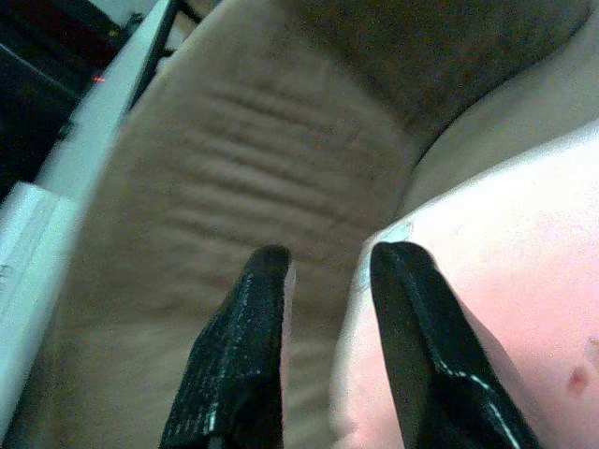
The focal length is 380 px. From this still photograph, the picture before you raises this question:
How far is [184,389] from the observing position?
0.199 feet

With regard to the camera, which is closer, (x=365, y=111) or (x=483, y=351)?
(x=483, y=351)

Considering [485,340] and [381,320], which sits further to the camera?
[381,320]

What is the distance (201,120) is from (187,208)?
4.38 inches

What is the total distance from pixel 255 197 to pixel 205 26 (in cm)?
21.9

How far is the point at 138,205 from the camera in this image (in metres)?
0.452

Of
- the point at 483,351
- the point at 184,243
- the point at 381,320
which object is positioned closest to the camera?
the point at 483,351

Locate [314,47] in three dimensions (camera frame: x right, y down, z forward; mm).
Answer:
(15, -220, 479)

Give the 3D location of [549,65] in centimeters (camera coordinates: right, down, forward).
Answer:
(30.9, -19.6, 47.9)

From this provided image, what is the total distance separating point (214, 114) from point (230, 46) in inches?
3.40

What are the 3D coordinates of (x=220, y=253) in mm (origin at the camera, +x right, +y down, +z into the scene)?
(-99, 37, 460)

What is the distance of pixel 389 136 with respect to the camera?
53.6 cm

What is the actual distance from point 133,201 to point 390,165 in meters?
0.342

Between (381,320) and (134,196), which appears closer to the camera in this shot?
(381,320)

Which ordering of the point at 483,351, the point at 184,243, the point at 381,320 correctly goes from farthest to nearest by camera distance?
1. the point at 184,243
2. the point at 381,320
3. the point at 483,351

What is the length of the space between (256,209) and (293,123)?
4.77 inches

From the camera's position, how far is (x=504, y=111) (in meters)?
0.494

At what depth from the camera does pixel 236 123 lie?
483mm

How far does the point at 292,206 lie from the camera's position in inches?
19.43

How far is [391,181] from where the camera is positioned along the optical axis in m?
0.545

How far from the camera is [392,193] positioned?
547mm

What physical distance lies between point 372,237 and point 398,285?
0.454m

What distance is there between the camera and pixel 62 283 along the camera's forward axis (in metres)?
0.407
